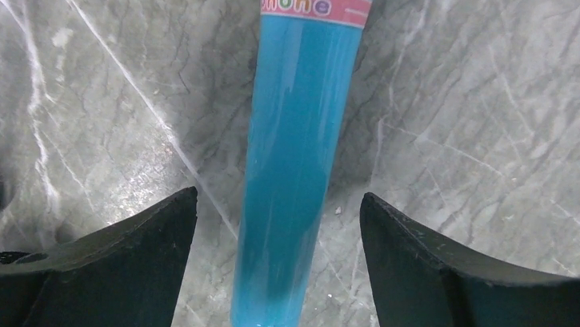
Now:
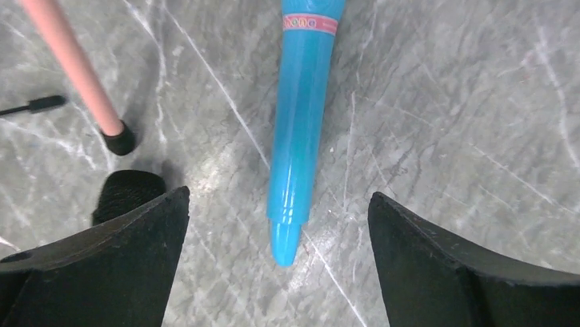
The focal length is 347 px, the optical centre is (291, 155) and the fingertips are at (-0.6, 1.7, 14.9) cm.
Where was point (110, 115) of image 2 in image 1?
out of view
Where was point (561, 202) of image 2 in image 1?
out of view
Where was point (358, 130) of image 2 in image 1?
[384, 180]
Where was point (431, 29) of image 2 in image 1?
[526, 12]
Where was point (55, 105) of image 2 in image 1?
out of view
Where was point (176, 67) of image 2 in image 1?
[62, 69]
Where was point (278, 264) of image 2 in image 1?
out of view
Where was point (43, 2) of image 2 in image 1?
out of view
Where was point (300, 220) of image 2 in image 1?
out of view
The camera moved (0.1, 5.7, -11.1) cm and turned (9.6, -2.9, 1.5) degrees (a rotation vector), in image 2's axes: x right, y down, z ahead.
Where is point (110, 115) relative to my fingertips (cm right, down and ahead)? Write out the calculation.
Match in image 1: out of view, so can't triangulate
Depth by eye: about 21.9 cm
Right of the camera = (x - centre x) * depth / focal length = (110 - 291) * 21.9 / 347 = -11.4 cm
Down from the camera = (y - centre y) * depth / focal length = (115 - 155) * 21.9 / 347 = -2.5 cm
From the fingertips = (right, down, depth) - fingertips = (-11.4, -2.5, 21.9) - (-0.6, 1.7, 14.9) = (-10.8, -4.2, 7.0) cm
Would closing now pinch that exact spot? no
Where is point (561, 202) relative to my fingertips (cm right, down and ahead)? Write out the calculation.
Match in image 1: out of view, so can't triangulate
Depth by eye: about 28.1 cm
Right of the camera: about 22.1 cm
Down from the camera: about 3.8 cm
From the fingertips = (right, down, depth) - fingertips = (22.1, 3.8, 28.1) - (-0.6, 1.7, 14.9) = (22.7, 2.1, 13.2) cm
Would closing now pinch that exact spot? no
